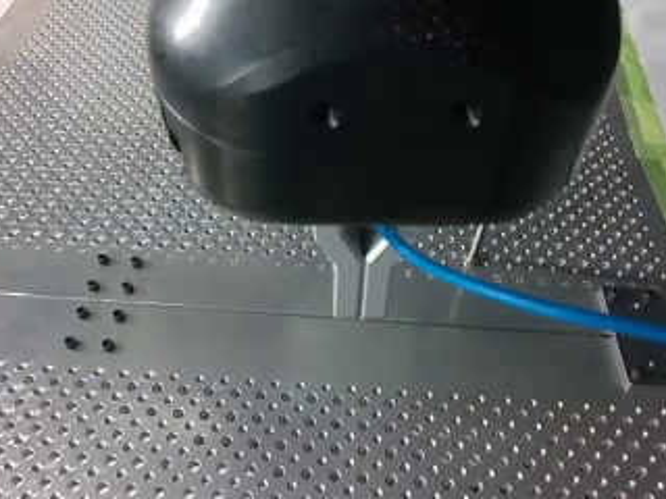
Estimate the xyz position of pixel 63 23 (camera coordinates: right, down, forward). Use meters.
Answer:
(-0.357, -0.299, 0.842)

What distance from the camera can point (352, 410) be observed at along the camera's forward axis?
48.0 cm

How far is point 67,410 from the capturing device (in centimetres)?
46.8

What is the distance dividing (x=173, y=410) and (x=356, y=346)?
154 millimetres

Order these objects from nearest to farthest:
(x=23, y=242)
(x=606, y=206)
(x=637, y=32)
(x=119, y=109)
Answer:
1. (x=23, y=242)
2. (x=606, y=206)
3. (x=119, y=109)
4. (x=637, y=32)

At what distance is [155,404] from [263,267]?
159 mm

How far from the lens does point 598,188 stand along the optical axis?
0.665 meters

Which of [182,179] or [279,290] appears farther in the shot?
[182,179]

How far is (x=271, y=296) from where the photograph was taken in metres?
0.550

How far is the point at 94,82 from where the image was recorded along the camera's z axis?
755 millimetres

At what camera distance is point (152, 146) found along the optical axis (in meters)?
0.681

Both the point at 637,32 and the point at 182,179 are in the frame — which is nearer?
the point at 182,179

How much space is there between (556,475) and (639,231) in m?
0.283

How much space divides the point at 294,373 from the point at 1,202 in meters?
0.347

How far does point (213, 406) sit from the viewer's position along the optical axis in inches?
18.72

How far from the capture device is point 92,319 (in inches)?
20.67

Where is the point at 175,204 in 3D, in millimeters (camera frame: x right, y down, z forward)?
(-155, -44, 623)
